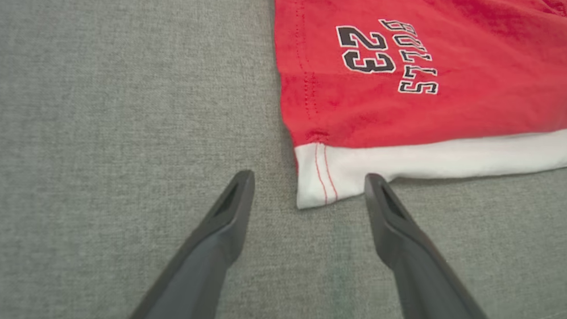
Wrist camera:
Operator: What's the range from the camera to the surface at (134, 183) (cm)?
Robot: 10.8 cm
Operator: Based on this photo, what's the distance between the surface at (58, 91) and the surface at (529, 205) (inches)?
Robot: 9.3 in
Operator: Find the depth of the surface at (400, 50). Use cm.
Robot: 16.4 cm
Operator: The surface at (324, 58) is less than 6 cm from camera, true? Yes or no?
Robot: no
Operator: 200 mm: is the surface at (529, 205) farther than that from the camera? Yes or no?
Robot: no
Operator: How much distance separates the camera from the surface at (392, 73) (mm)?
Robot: 154 mm
